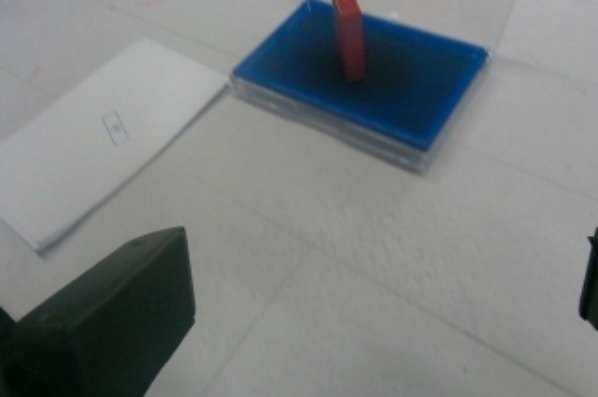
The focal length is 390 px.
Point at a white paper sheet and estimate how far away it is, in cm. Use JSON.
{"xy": [51, 174], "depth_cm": 23.7}
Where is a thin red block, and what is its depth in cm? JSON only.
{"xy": [349, 22], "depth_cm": 19.5}
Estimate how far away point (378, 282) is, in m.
0.183
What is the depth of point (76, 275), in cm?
19.9
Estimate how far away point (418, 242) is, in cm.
19.1
